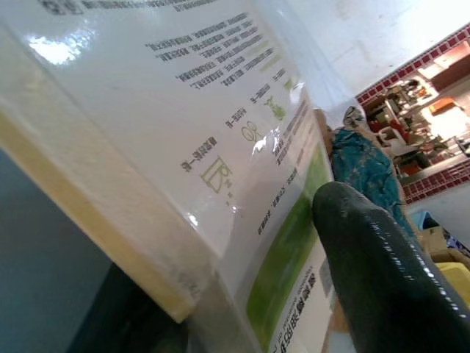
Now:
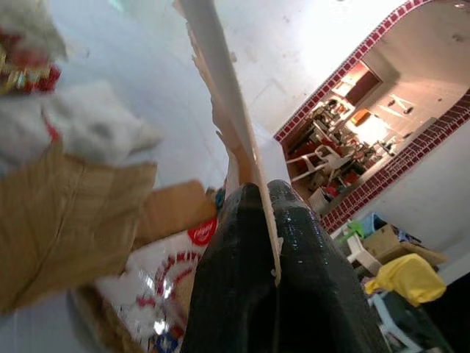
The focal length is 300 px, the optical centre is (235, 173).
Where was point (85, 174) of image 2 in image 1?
hidden
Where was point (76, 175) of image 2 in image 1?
hidden
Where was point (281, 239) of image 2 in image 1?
on the gripper
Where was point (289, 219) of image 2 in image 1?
on the gripper
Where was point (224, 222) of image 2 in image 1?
on the gripper
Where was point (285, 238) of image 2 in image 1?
on the gripper
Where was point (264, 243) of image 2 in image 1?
on the gripper
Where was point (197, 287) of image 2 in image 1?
on the gripper
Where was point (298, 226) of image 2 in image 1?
on the gripper
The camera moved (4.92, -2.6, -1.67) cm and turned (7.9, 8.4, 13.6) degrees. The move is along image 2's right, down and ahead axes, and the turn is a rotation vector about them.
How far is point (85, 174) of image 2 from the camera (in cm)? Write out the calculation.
Match in image 1: hidden, so can't triangulate
Depth ≈ 17.4 cm
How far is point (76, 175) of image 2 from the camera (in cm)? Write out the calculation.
Match in image 1: hidden, so can't triangulate
Depth ≈ 17.7 cm
